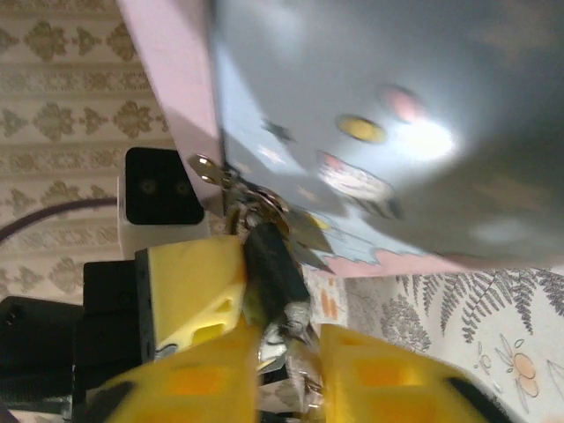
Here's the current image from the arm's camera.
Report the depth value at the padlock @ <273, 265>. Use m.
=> 0.093 meters
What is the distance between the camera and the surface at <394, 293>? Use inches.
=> 10.5 inches
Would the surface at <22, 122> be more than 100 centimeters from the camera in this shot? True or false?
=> False
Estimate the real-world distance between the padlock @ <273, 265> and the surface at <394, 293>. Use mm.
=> 201 millimeters
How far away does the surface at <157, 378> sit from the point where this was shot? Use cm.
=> 6.4 centimeters
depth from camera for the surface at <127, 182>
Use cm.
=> 17.1 centimeters
